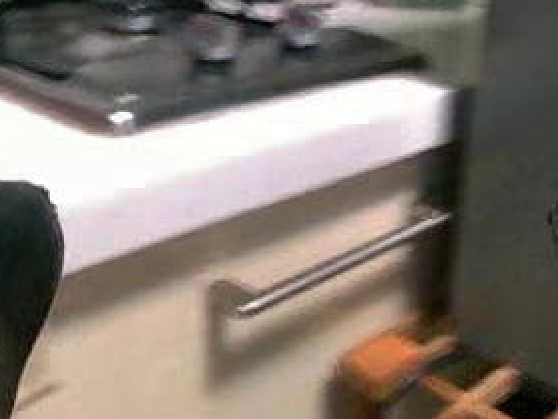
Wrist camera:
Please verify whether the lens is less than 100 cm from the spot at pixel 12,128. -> Yes
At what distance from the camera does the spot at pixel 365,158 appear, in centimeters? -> The camera is 48.1 cm from the spot at pixel 365,158.
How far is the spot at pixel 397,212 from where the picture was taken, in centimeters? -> Looks like 54.4 cm.
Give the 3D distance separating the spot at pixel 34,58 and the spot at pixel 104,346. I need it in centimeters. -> It's about 20.1 cm.
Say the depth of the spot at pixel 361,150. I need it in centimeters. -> Depth: 47.7 cm.
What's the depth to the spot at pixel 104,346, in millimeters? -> Looks like 403 mm.
